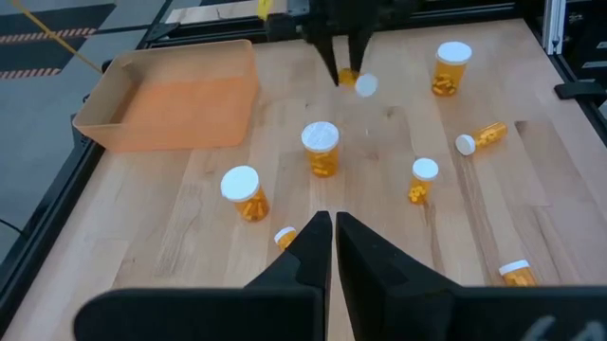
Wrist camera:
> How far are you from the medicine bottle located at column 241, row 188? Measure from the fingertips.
About 9.7 in.
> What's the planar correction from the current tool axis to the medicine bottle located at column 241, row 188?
Left 3.3 in, down 3.0 in.
